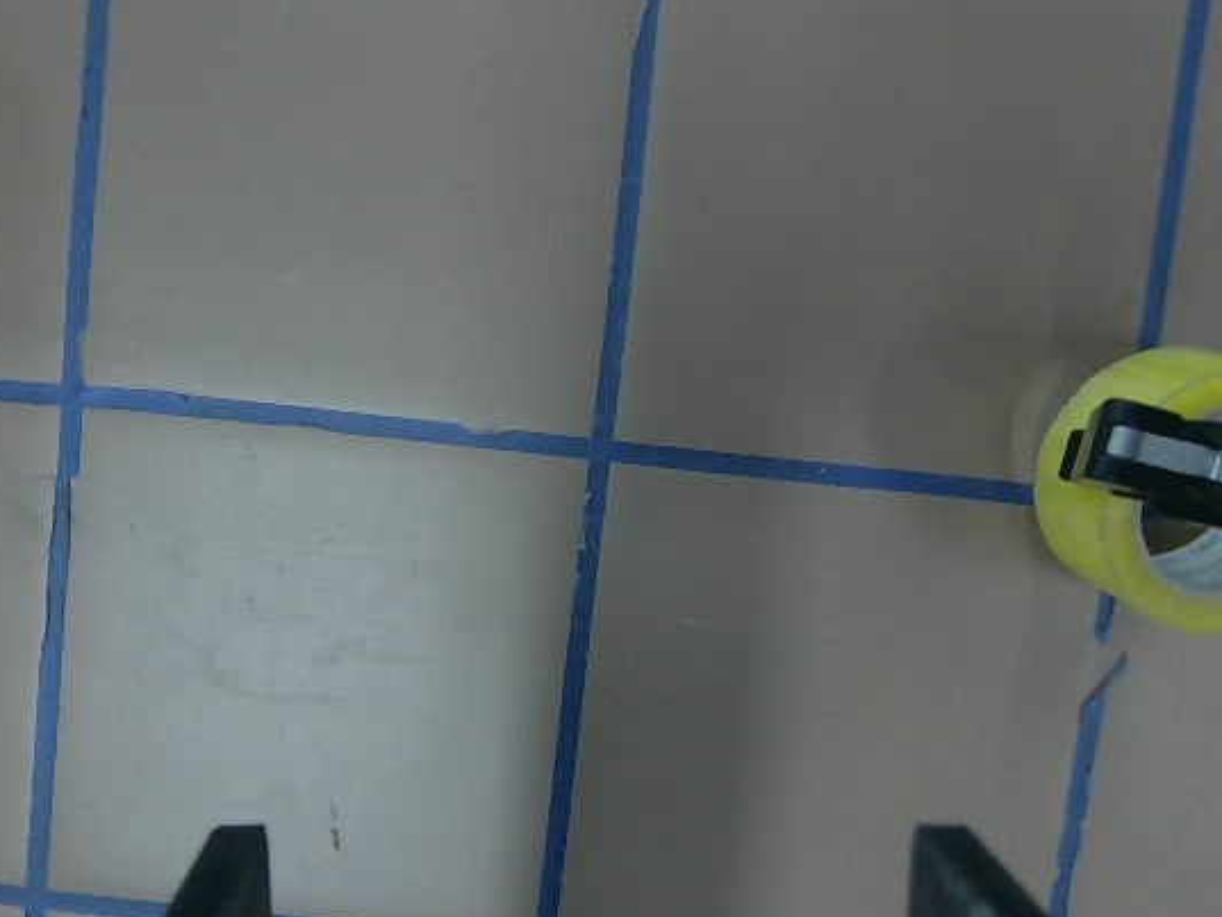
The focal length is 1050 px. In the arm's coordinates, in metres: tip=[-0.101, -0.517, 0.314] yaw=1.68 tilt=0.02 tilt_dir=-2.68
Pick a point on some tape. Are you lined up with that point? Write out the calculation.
Tape: at (1088, 524)
Going straight down, the gripper lands at: (533, 539)
Offset right in the image ≈ 0.224 m
Offset up in the image ≈ 0.011 m
Image right, in the arm's axes = (cos(yaw), sin(yaw)) = (cos(1.68), sin(1.68)) = (-0.109, 0.994)
Image up, in the arm's axes = (-sin(yaw), cos(yaw)) = (-0.994, -0.109)
Move = offset right × image right + offset up × image up = 0.224 × (-0.109, 0.994) + 0.011 × (-0.994, -0.109) = (-0.035, 0.221) m
New position = tip + move = (-0.101, -0.517) + (-0.035, 0.221) = (-0.136, -0.296) m
Length of the move = √((-0.035)² + 0.221²) = 0.224 m
Lined up (within 0.02 m)? 0.224 ≥ 0.02, so no
